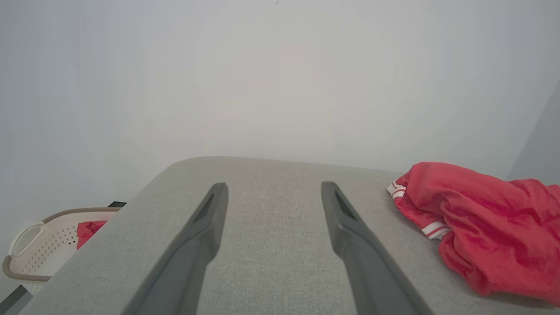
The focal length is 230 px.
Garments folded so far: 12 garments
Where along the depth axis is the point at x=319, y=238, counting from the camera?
About 12.7in

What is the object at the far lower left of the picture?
A beige perforated basket

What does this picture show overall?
A two-fingered gripper faces a grey surface with a crumpled red garment on the right, a laundry basket at the lower left and a pale wall behind.

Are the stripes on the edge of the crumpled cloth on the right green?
No, the stripes on that cloth are white.

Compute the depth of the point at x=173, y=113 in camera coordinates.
About 28.7in

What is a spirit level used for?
It is used to check whether a surface is perfectly horizontal or vertical.

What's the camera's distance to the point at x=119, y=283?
About 10.2in

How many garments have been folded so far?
12 garments

